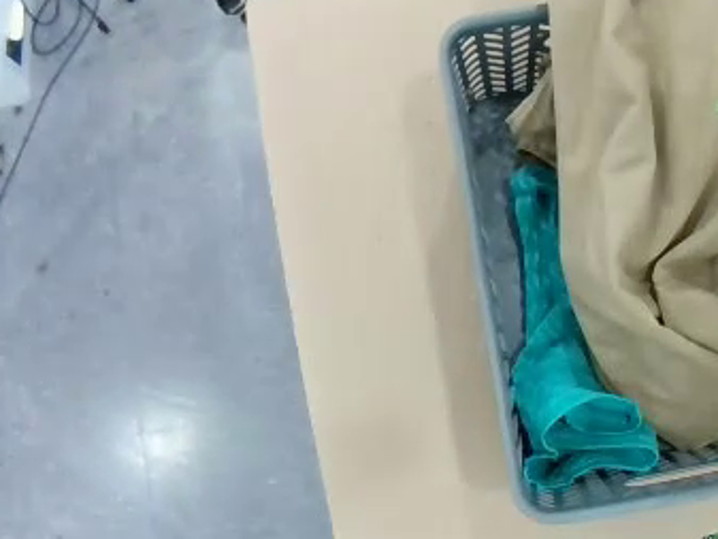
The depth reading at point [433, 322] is 0.555 meters.
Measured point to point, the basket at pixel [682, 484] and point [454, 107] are 0.261 meters apart.
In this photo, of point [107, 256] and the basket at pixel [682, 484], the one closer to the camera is the basket at pixel [682, 484].
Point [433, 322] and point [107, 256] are 1.166 meters apart.
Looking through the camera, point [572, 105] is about 0.430 meters away.
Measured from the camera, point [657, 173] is 0.416 meters away.
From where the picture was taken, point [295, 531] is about 1.432 meters away.
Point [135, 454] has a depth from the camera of 1.507 meters.
